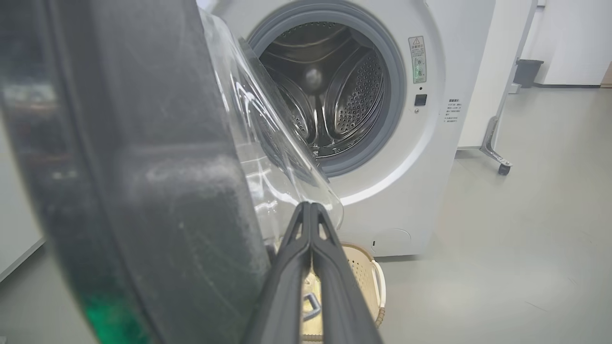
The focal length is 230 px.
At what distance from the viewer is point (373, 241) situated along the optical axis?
0.647 metres

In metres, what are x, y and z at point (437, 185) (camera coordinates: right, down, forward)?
(0.305, -0.005, 0.543)

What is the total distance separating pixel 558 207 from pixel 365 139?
0.943m

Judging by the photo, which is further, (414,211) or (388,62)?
(414,211)

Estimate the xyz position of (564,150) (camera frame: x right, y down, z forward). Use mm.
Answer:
(1484, -220, 1280)

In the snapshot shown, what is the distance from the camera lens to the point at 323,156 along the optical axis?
540mm

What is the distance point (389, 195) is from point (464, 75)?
0.282 meters

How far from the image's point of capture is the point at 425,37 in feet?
1.290

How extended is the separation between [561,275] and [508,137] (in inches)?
44.90

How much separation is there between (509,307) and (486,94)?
0.910 metres

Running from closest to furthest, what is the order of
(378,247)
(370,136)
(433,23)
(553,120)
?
(433,23) → (370,136) → (378,247) → (553,120)

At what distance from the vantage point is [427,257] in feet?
2.313

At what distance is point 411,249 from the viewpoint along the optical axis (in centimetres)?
66.8

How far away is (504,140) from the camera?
1.414m

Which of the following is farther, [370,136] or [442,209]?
[442,209]

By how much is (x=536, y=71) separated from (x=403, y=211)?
3.186 metres

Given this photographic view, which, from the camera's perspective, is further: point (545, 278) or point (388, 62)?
point (545, 278)

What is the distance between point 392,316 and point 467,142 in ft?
3.301

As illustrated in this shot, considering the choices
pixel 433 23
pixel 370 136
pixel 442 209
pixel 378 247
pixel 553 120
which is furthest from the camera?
pixel 553 120

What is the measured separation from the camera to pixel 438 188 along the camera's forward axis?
21.56 inches

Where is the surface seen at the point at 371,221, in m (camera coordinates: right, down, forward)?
(0.166, 0.088, 0.604)

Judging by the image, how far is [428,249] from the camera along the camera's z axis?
28.75 inches

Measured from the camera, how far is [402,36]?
39.4 centimetres
